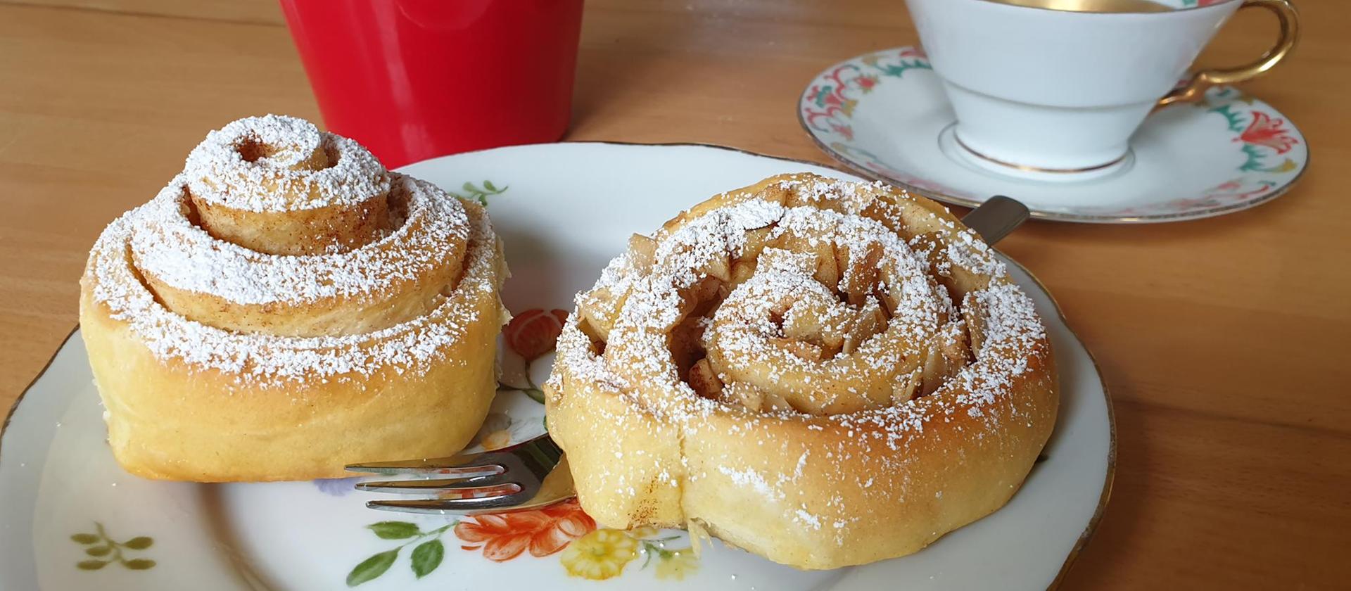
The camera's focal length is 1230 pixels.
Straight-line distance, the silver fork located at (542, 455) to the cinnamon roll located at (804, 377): 0.059 metres.
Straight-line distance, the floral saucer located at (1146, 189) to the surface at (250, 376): 0.229 metres.
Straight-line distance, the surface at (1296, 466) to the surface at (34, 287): 0.274 metres.
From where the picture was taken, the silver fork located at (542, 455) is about 0.237 metres away.
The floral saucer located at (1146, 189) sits 0.324 metres from the camera.
